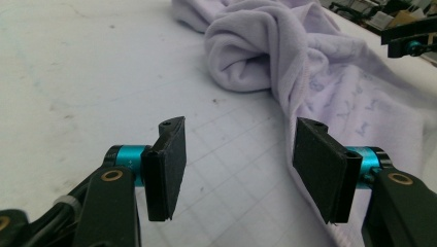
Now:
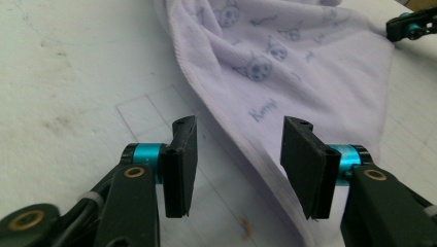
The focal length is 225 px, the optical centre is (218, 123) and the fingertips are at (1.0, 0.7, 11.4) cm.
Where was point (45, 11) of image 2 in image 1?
[55, 76]
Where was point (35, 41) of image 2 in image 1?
[44, 106]
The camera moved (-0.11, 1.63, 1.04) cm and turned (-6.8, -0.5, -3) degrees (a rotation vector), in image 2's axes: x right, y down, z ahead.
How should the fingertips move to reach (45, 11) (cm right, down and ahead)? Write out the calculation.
Same point in image 1: (55, 76)
Lens distortion: small
Without the rotation = (55, 76) rotated by (6.8, 0.5, 3) degrees = (56, 39)
Parallax in y = 39 − 11 = 28 px
Pixels from centre = 39 − 123 = -84 px
Depth = (focal length × move down − pixels from centre × move ahead) ÷ parallax = (225 × 1.63 − (-84) × 1.04) ÷ 28 = (366.75 − (-87.36)) ÷ 28 = 454.11 ÷ 28 = 16.2 cm
Right of the camera ≈ -12.6 cm
Down from the camera ≈ -8.2 cm
Offset = (right, down, depth) − fingertips = (-12.6, -8.2, 16.2) − (1.0, 0.7, 11.4) = (-13.6, -8.9, 4.8) cm
Between the fingers? no
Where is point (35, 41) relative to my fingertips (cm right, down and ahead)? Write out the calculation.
Same point in image 1: (44, 106)
Lens distortion: small
Without the rotation = (44, 106) rotated by (6.8, 0.5, 3) degrees = (46, 70)
Parallax in y = 70 − 41 = 29 px
Pixels from centre = 70 − 123 = -53 px
Depth = (focal length × move down − pixels from centre × move ahead) ÷ parallax = (225 × 1.63 − (-53) × 1.04) ÷ 29 = (366.75 − (-55.12)) ÷ 29 = 421.87 ÷ 29 = 14.5 cm
Right of the camera = (x − centre x) × depth ÷ focal length = (35 − 218) × 14.5 ÷ 225 = -11.8 cm
Down from the camera = (y − centre y) × depth ÷ focal length = (41 − 123) × 14.5 ÷ 225 = -5.3 cm
Offset = (right, down, depth) − fingertips = (-11.8, -5.3, 14.5) − (1.0, 0.7, 11.4) = (-12.8, -6.0, 3.1) cm
Between the fingers? no
